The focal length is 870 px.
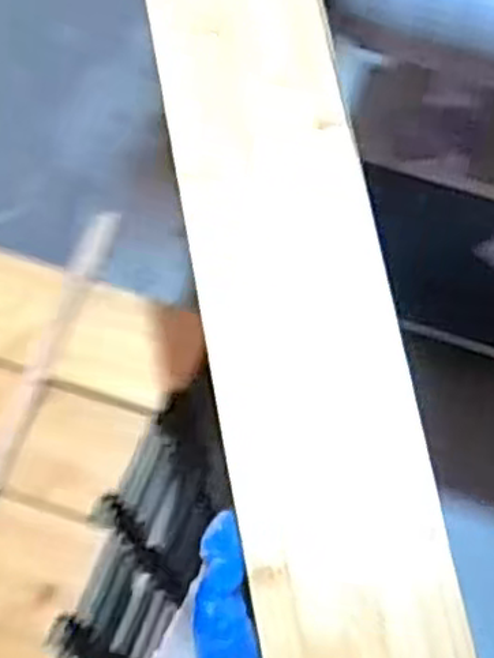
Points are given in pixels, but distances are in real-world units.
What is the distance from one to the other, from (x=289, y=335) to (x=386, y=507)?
123 mm

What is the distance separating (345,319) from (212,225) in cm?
10.2

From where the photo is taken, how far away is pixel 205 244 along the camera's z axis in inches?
22.02

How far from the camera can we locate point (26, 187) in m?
2.158

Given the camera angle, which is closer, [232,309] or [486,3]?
[232,309]

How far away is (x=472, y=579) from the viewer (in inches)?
58.75

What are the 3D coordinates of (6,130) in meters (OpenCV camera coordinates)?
(-0.547, -0.442, 2.199)

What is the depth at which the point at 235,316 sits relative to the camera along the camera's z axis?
1.766 ft

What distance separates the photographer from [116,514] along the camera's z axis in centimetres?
82.3

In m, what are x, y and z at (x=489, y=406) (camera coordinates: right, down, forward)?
(0.436, 0.138, 1.524)

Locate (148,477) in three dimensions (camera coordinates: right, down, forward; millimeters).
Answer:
(-98, 149, 865)

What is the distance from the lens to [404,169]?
1282 mm

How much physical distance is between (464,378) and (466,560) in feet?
1.093

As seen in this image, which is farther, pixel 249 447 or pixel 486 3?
pixel 486 3

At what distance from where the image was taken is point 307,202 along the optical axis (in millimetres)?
575

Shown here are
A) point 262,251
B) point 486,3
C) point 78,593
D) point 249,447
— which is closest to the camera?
point 249,447

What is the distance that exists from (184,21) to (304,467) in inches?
12.97

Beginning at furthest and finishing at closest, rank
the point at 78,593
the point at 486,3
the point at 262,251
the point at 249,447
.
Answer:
the point at 486,3, the point at 78,593, the point at 262,251, the point at 249,447

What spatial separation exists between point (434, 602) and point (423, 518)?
1.93 inches

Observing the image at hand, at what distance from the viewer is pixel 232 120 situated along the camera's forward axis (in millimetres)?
603

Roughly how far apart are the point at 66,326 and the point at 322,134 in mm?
404

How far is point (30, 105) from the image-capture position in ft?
7.159

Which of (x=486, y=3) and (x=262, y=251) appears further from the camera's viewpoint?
(x=486, y=3)
